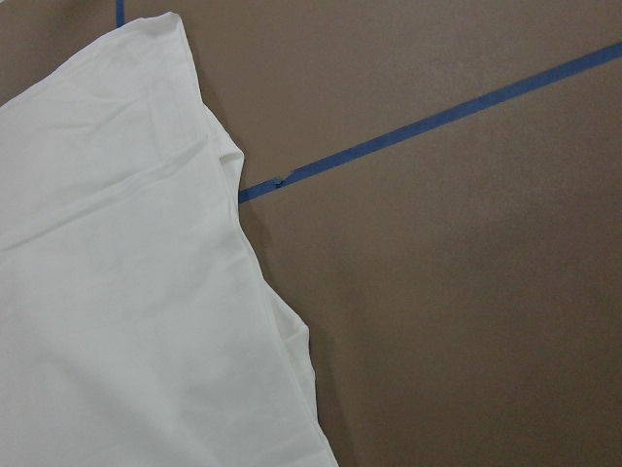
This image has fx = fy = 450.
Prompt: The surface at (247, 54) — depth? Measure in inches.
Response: 15.0

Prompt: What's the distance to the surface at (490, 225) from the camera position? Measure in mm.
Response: 262

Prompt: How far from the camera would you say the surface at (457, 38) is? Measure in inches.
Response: 12.4

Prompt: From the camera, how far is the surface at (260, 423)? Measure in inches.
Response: 10.3

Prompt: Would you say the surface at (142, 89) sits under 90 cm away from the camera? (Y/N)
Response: Y

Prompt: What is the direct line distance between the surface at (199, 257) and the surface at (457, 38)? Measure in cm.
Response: 23.7

